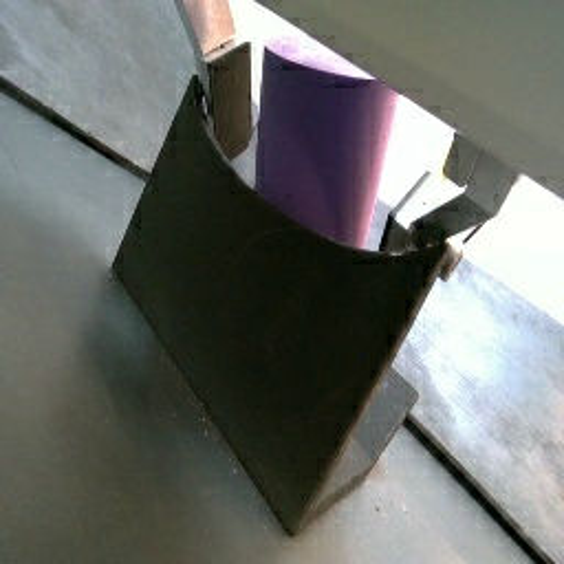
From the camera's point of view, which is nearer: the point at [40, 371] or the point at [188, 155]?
the point at [40, 371]

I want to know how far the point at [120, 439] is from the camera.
84 mm

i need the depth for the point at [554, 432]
287 mm

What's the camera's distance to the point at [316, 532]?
106 mm

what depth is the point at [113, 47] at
358 mm

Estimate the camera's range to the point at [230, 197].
129 mm

